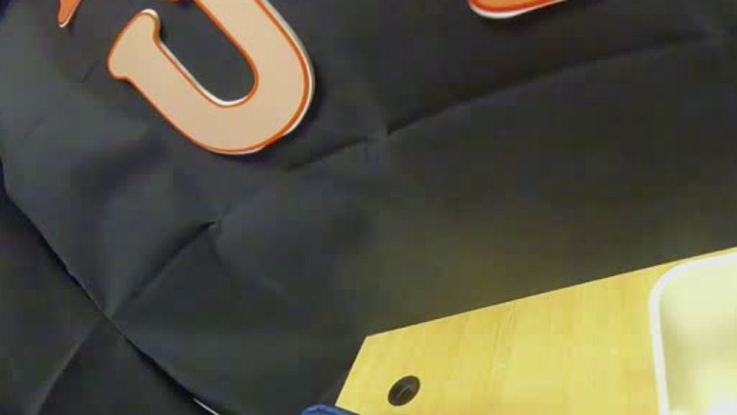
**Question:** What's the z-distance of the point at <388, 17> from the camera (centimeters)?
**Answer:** 38.7cm

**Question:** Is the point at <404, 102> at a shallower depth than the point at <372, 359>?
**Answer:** yes

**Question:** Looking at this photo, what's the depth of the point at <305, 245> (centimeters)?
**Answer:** 62.7cm

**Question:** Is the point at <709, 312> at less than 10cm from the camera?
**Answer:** no

